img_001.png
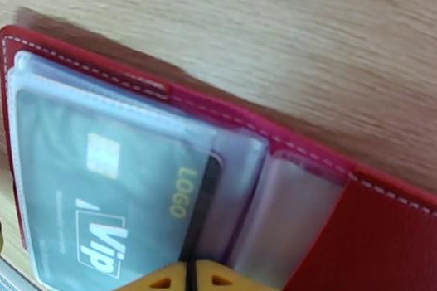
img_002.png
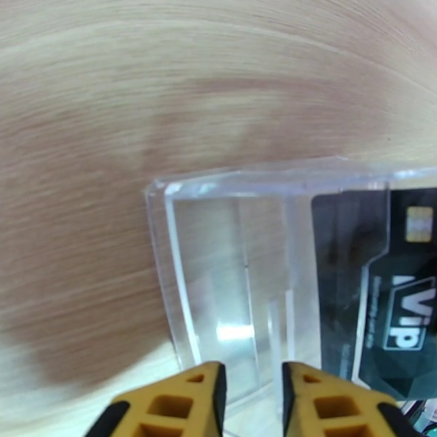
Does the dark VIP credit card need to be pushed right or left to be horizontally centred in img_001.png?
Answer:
right
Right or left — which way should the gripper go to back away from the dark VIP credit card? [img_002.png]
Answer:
left
